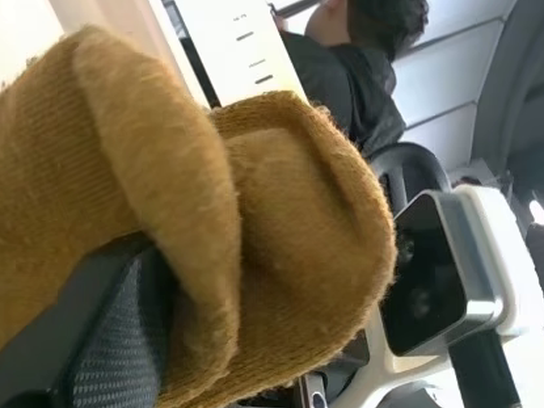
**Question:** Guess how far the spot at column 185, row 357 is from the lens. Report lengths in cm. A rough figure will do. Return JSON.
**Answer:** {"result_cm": 9}

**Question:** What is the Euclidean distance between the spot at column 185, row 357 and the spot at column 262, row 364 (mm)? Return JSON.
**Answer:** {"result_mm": 14}

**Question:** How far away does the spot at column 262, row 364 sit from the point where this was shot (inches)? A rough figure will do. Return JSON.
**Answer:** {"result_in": 4}

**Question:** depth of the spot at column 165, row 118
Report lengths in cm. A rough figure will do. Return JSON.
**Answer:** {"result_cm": 8}

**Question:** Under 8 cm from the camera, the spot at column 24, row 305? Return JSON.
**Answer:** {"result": false}

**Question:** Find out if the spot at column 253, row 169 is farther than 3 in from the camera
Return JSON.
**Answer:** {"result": true}

